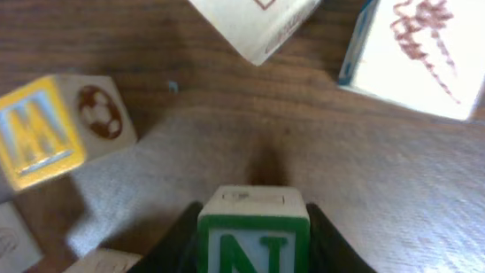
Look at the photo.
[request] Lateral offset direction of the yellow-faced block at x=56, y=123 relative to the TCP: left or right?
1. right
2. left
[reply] 2
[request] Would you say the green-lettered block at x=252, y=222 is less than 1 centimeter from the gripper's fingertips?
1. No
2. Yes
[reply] 1
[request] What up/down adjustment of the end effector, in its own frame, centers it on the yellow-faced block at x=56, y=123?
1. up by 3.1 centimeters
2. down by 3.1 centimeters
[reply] 1
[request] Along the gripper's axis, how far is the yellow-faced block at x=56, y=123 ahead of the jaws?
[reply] 0.8 centimeters
